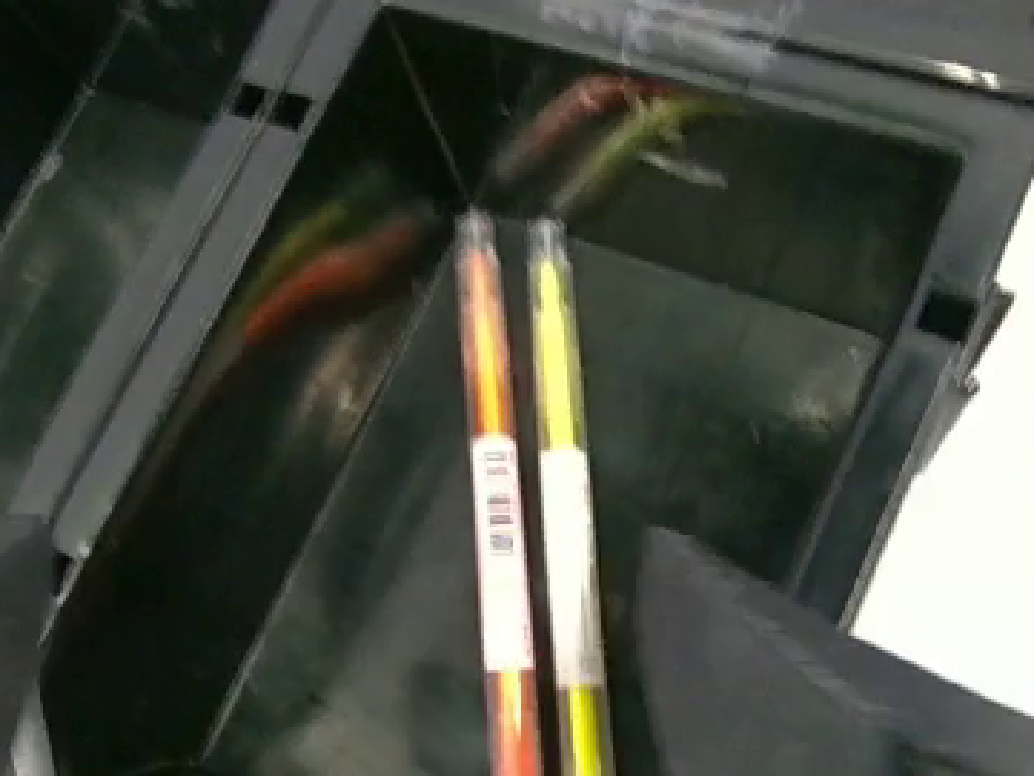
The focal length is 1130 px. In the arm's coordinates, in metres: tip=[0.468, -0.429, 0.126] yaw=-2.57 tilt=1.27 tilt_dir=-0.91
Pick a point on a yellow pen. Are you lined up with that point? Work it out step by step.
Yellow pen: at (565, 565)
Spot straight below the gripper: (481, 673)
Gap right in the picture ≈ 0.019 m
Gap up in the picture ≈ 0.021 m
Picture right, in the arm's axes = (cos(yaw), sin(yaw)) = (cos(-2.57), sin(-2.57)) = (-0.841, -0.541)
Picture up, in the arm's axes = (-sin(yaw), cos(yaw)) = (0.541, -0.841)
Move = gap right * picture right + gap up * picture up = 0.019 * (-0.841, -0.541) + 0.021 * (0.541, -0.841) = (-0.005, -0.028) m
Target = tip + move = (0.468, -0.429) + (-0.005, -0.028) = (0.463, -0.457) m
Distance to move = sqrt((-0.005)^2 + (-0.028)^2) = 0.028 m
Lined up (within 0.02 m)? 0.028 >= 0.02, so no
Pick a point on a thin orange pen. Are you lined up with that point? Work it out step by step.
Thin orange pen: at (494, 565)
Spot straight below the gripper: (481, 673)
Gap right in the picture ≈ 0.005 m
Gap up in the picture ≈ 0.021 m
Picture right, in the arm's axes = (cos(yaw), sin(yaw)) = (cos(-2.57), sin(-2.57)) = (-0.841, -0.541)
Picture up, in the arm's axes = (-sin(yaw), cos(yaw)) = (0.541, -0.841)
Move = gap right * picture right + gap up * picture up = 0.005 * (-0.841, -0.541) + 0.021 * (0.541, -0.841) = (0.007, -0.020) m
Target = tip + move = (0.468, -0.429) + (0.007, -0.020) = (0.475, -0.449) m
Distance to move = sqrt(0.007^2 + (-0.020)^2) = 0.021 m
Lined up (within 0.02 m)? 0.021 >= 0.02, so no
